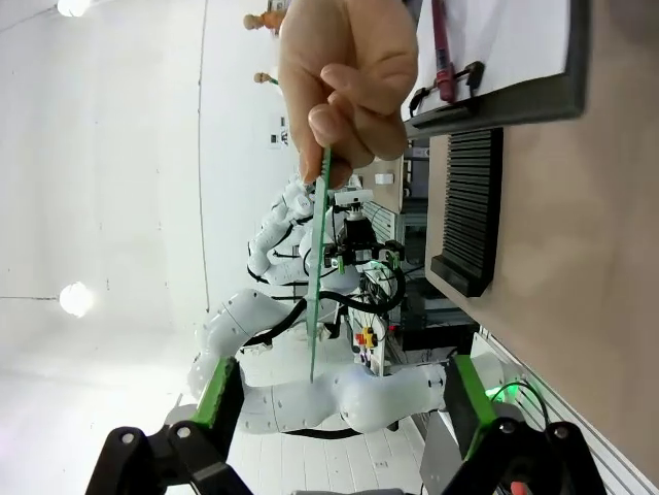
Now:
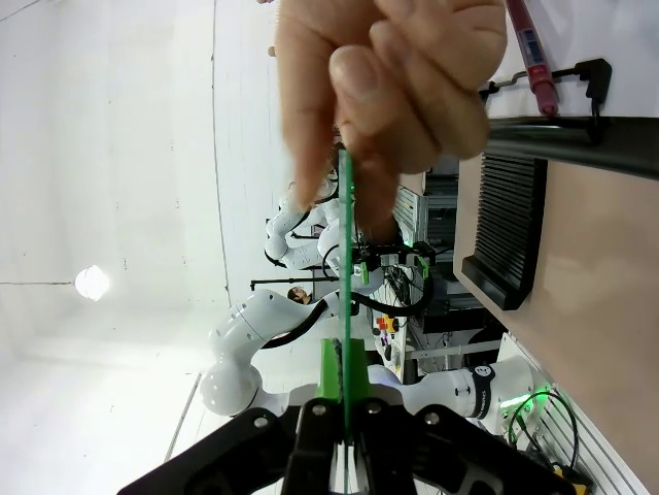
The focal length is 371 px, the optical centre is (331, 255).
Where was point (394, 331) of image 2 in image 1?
[373, 346]
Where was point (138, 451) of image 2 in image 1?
hidden
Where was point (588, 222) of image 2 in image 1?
[537, 209]
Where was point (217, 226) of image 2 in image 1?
[200, 249]
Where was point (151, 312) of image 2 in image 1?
[133, 334]
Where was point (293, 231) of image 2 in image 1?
[275, 249]
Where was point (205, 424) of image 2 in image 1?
hidden
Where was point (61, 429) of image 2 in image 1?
[41, 444]
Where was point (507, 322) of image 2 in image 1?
[471, 311]
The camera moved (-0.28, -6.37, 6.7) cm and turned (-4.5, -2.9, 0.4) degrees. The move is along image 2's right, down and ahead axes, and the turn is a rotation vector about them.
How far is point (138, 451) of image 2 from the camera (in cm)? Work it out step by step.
Same point in image 1: hidden, so can't triangulate
Depth: about 272.7 cm
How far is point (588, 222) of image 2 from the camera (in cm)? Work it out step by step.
Same point in image 1: (537, 209)
Lens distortion: too large to triangulate
Depth: about 38.6 cm
